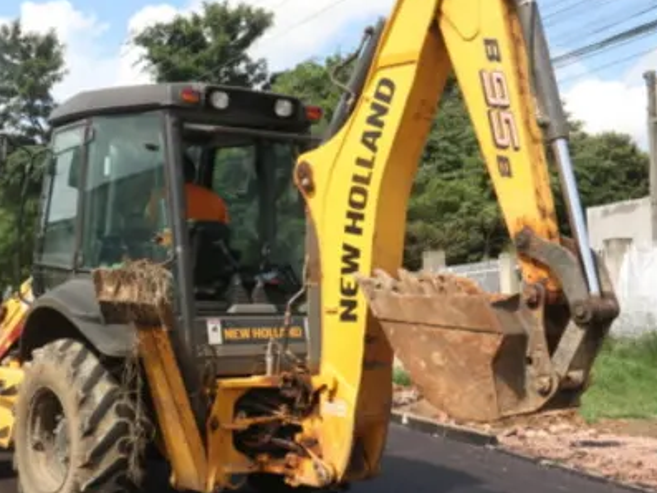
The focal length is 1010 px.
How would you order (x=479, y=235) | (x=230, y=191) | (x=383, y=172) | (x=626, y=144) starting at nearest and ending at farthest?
(x=383, y=172)
(x=230, y=191)
(x=479, y=235)
(x=626, y=144)

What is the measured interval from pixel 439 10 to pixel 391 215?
3.41 feet

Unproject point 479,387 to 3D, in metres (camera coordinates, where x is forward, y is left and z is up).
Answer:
(4.43, -0.63, -0.61)

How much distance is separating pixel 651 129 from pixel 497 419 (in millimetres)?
19841

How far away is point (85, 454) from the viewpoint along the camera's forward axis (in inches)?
225

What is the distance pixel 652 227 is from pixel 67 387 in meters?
19.2

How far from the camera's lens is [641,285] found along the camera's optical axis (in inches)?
605

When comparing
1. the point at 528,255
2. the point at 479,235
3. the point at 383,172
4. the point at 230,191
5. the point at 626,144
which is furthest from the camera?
the point at 626,144

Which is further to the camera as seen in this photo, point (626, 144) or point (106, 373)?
point (626, 144)

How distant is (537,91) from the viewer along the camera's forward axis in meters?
4.57

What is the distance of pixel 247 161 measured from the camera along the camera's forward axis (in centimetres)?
672

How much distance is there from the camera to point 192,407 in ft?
18.7

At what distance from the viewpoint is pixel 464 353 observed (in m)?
4.49

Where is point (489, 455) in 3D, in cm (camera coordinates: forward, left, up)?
(931, -143, -189)

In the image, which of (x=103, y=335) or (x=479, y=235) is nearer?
(x=103, y=335)

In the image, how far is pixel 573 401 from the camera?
4242 mm

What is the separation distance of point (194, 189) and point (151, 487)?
2463 millimetres

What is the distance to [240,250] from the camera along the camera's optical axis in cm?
663

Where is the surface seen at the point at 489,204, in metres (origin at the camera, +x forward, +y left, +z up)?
(27.81, -4.21, 1.11)

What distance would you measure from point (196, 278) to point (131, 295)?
2.76 ft

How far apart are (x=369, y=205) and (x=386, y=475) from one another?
359 centimetres

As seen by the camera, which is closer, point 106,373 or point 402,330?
point 402,330

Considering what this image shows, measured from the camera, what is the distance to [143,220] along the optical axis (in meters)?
6.27
